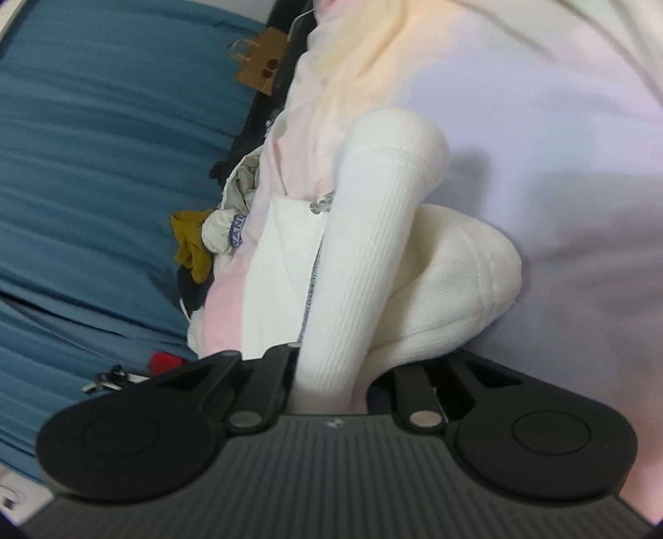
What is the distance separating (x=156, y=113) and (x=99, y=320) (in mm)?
1062

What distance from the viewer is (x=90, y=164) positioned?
1.096 m

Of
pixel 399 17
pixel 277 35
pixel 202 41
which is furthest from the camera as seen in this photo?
pixel 202 41

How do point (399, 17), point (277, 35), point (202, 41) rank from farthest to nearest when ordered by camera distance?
point (202, 41), point (277, 35), point (399, 17)

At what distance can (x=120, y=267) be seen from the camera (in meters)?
1.223

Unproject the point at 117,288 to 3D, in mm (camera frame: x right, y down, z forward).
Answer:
(-1067, 138, 1220)

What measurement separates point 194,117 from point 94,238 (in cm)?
77.6

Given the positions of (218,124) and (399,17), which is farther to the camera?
(218,124)

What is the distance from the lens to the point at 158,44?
3.705ft

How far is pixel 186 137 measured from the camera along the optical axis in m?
1.305

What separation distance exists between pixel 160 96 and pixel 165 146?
27.3 cm

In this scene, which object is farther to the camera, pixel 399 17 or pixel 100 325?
pixel 100 325

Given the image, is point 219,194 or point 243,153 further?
point 219,194

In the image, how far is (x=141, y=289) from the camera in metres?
1.274

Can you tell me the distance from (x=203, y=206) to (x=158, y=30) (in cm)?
107.3

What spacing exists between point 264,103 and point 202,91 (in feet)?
1.123

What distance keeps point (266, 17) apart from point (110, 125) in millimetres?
1014

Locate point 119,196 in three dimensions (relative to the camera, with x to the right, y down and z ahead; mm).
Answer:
(-1049, -306, 1190)

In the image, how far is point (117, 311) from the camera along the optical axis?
1223 mm

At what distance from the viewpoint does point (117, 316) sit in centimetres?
123.6

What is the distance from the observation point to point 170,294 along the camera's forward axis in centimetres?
134.0

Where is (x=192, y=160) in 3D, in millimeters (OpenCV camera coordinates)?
(-710, -488, 1333)

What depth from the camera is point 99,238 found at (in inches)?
45.71
